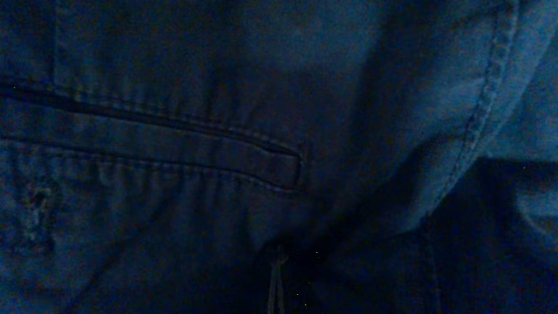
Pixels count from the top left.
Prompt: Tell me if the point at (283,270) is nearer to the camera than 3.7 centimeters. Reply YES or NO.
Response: NO

